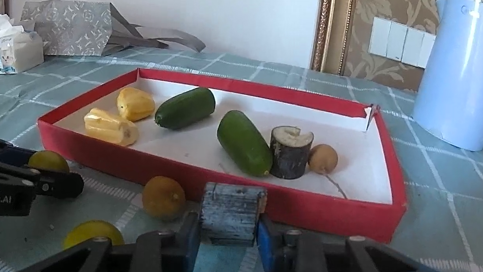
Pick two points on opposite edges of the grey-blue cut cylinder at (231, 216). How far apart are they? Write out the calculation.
Physical size ≈ 2.9 cm
Edges: (229, 244), (235, 185)
Size in pixels = √((235 - 229)² + (244 - 185)²) = 59 px
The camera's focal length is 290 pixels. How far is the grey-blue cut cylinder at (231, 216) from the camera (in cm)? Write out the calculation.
Depth = focal length · physical size / size in pixels = 290 · 2.9 / 59 = 14.3 cm
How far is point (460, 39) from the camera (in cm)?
31.0
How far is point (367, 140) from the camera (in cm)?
31.1
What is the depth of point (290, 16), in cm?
71.1
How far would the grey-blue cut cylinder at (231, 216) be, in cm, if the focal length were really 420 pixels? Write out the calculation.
Depth = focal length · physical size / size in pixels = 420 · 2.9 / 59 = 20.6 cm
